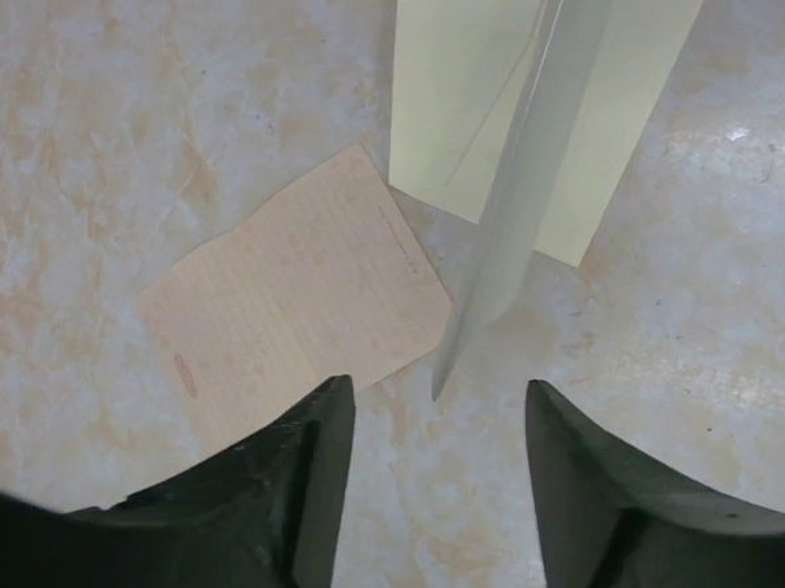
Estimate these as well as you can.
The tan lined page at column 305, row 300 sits 24.7 centimetres from the gripper's fingertips.
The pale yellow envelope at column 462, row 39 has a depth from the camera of 35.4 centimetres.
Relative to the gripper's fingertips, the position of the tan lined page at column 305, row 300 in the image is higher.
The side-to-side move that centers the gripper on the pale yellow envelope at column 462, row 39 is 1.6 centimetres right.
